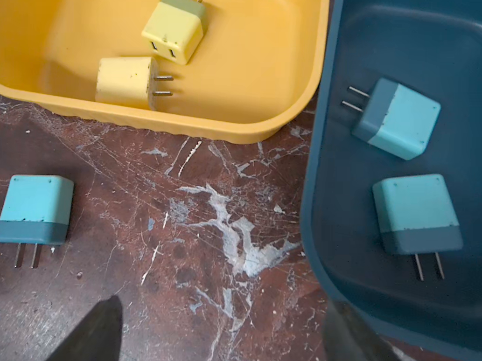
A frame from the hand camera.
### Sideways move to line up with the dark blue bin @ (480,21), please. Roughly is fine.
Approximately 0.21 meters to the right.

### Give the lateral move that would center the gripper on the teal blue plug @ (36,211). Roughly is fine.
Around 0.13 meters to the left.

### In the direction the gripper is pointing, how far off is the teal blue plug @ (36,211)? Roughly is fine.
0.11 meters in the pointing direction.

### how far ahead along the gripper direction is the dark blue bin
Roughly is fine.
About 0.21 meters.

